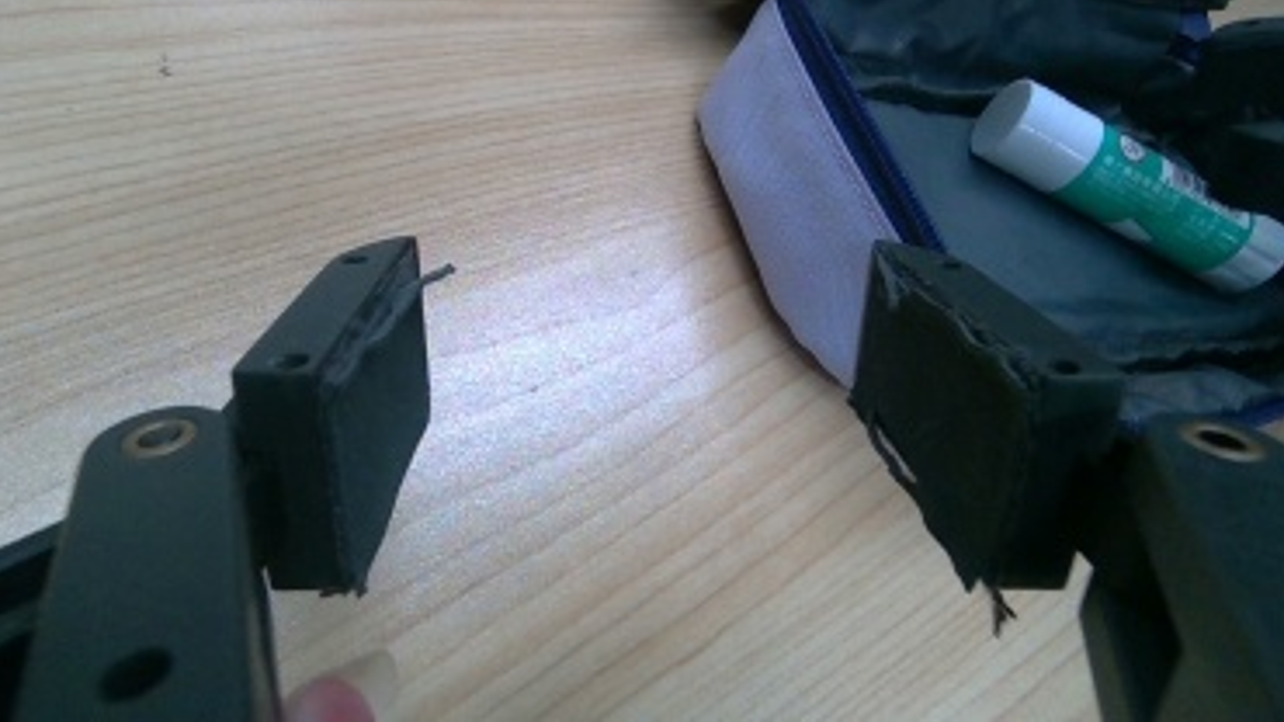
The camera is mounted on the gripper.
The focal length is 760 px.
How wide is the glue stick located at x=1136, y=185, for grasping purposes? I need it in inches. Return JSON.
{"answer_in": 1.0}

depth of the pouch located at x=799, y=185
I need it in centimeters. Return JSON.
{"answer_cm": 17.1}

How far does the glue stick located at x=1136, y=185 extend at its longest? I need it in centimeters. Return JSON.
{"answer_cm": 10.1}

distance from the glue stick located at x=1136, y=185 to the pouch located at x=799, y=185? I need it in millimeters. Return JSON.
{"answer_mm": 125}

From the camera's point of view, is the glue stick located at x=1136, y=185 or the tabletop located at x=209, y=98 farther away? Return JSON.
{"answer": "glue stick"}

